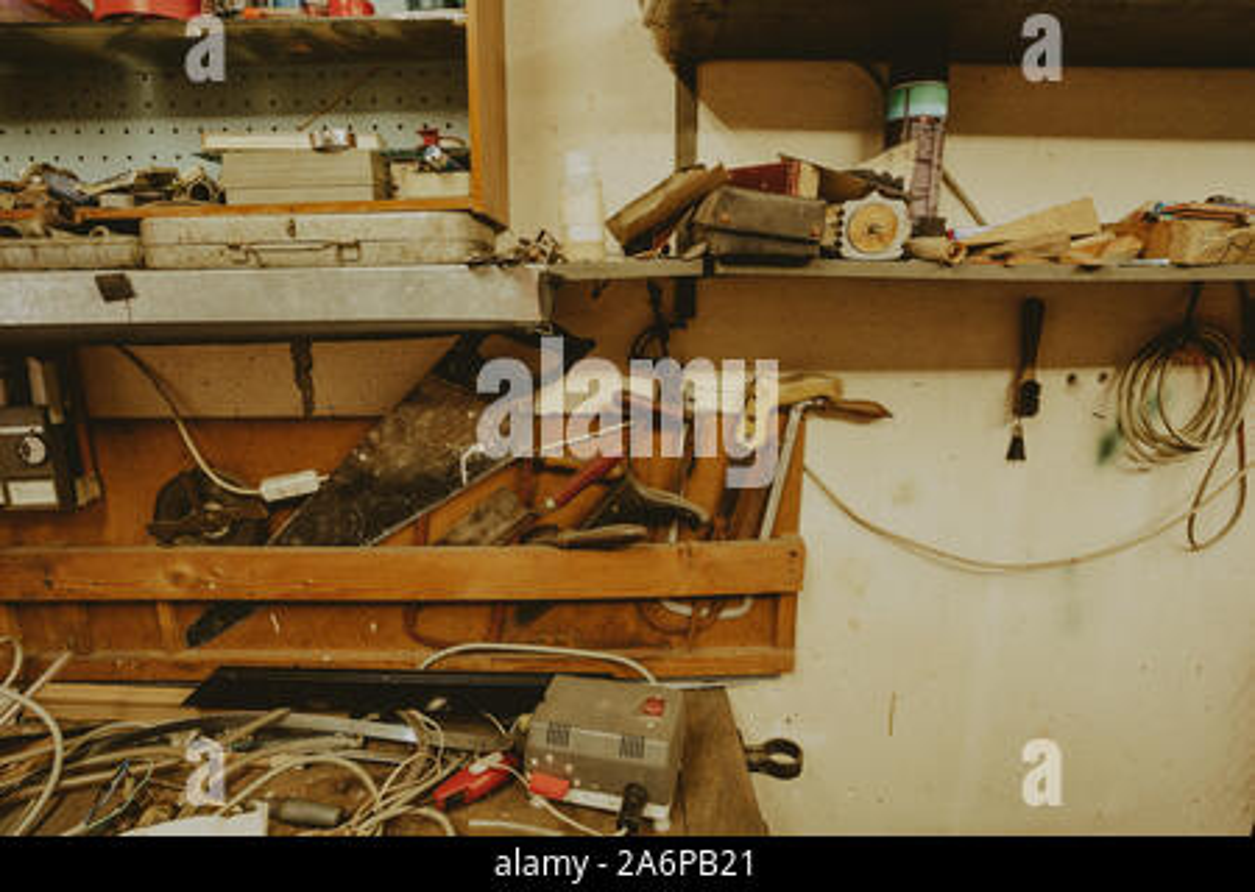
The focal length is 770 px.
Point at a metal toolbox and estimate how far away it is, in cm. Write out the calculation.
Location: (313, 241)
Edges: (143, 243), (495, 238)
Size in pixels = sqrt((495 - 143)^2 + (243 - 238)^2) = 352 px
Real size: about 38.6 cm
Distance = focal length * real size / size in pixels = 770 * 38.6 / 352 = 84.4 cm
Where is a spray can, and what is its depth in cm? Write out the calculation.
Location: (930, 137)
Edges: (916, 79), (930, 232)
Size in pixels = sqrt((930 - 916)^2 + (232 - 79)^2) = 154 px
Real size: about 18.8 cm
Distance = focal length * real size / size in pixels = 770 * 18.8 / 154 = 94.0 cm
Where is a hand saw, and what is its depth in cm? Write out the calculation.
Location: (397, 466)
Edges: (188, 645), (559, 330)
Size in pixels = sqrt((559 - 188)^2 + (645 - 330)^2) = 487 px
Real size: about 68.8 cm
Distance = focal length * real size / size in pixels = 770 * 68.8 / 487 = 108.8 cm
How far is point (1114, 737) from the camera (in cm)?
130.1
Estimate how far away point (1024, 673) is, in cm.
127.1
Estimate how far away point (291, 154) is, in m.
0.853
